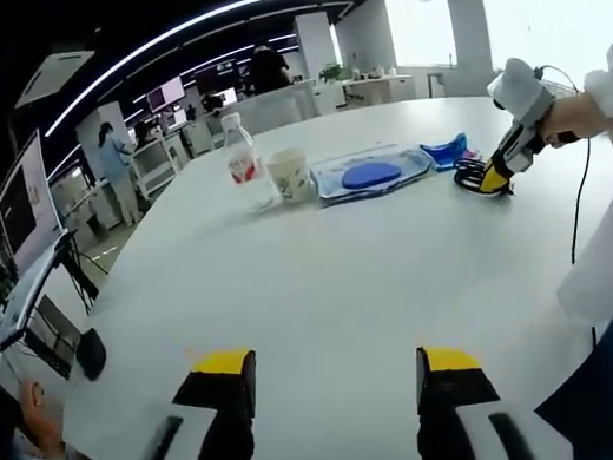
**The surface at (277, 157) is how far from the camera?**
421 millimetres, roughly.

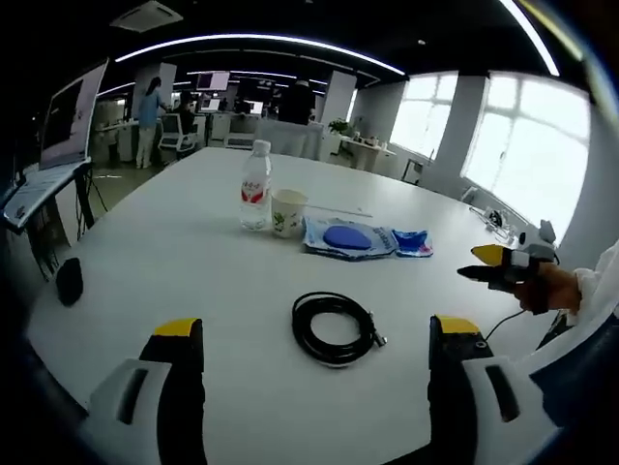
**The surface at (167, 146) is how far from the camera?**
2107 millimetres, roughly.

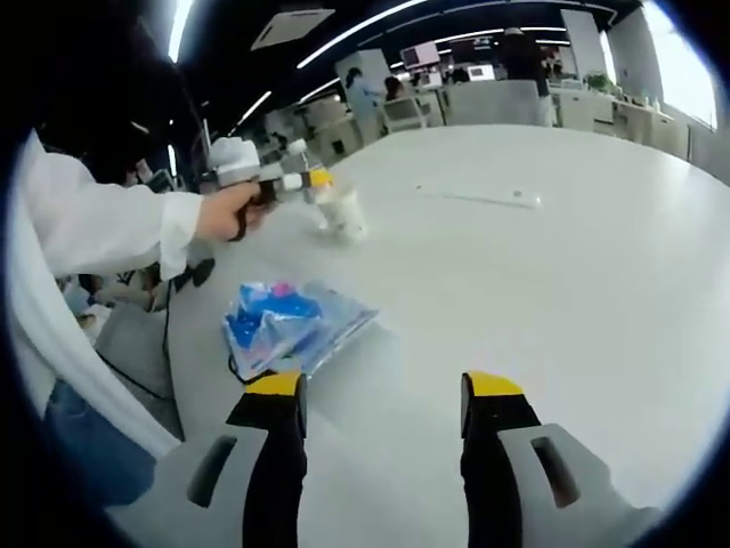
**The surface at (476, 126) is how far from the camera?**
769 millimetres, roughly.

